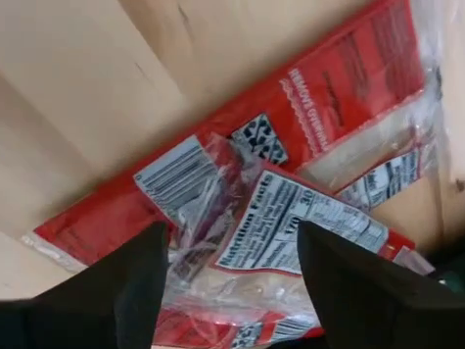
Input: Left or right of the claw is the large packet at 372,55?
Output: Right
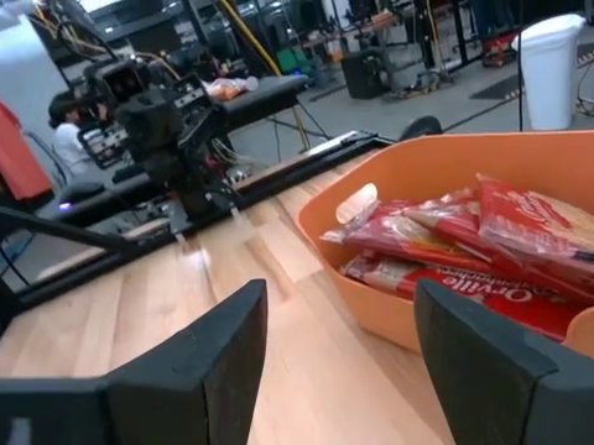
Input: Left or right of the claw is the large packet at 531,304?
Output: Right
